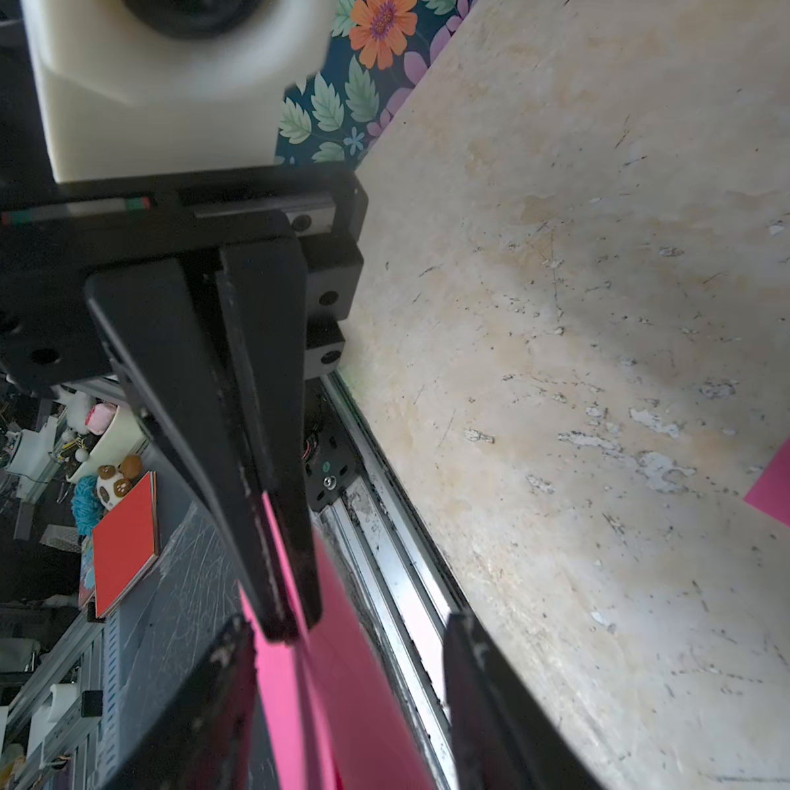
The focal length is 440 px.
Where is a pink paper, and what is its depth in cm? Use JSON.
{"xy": [340, 736], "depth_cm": 8.1}
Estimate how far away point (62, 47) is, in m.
0.07
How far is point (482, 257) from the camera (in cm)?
41.9
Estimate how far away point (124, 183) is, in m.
0.10
